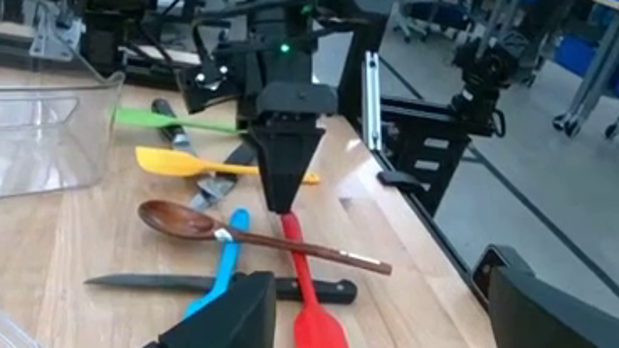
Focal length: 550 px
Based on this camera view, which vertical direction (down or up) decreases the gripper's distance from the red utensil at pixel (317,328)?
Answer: down
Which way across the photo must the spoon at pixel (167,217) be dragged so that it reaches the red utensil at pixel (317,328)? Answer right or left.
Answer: right
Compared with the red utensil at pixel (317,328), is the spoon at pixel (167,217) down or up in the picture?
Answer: up
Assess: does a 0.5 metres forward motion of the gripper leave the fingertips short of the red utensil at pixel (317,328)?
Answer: No
